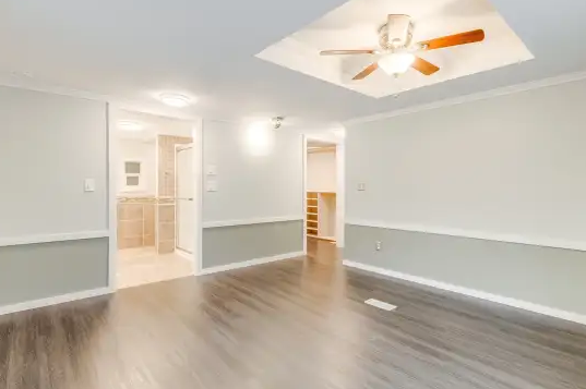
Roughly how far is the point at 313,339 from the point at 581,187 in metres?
2.71

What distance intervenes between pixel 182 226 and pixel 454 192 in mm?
4578

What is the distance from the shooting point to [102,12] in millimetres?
1951

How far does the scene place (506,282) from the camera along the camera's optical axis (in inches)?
131

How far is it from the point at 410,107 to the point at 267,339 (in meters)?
3.19

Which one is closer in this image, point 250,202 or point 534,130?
point 534,130

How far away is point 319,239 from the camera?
755 cm

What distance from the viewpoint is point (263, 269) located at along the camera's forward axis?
487cm

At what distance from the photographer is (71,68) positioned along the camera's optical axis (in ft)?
9.48

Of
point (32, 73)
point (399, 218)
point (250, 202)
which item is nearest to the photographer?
point (32, 73)

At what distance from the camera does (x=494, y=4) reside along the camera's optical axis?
180cm

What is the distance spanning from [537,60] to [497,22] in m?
0.46

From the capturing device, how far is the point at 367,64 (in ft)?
11.0

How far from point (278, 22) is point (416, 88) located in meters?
1.96

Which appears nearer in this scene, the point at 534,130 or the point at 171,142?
the point at 534,130

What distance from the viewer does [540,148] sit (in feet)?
10.1

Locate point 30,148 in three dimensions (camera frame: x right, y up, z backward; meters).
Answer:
(-2.59, 0.45, -3.36)

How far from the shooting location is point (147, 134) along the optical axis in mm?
6256

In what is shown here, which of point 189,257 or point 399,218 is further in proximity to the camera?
point 189,257

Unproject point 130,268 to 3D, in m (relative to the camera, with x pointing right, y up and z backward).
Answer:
(-2.41, -1.10, -5.02)

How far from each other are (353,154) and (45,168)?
3.76m

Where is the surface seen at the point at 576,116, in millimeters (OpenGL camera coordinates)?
(2576, 712, -2852)

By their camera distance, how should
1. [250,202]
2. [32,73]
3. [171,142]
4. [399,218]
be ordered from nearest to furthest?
[32,73] < [399,218] < [250,202] < [171,142]
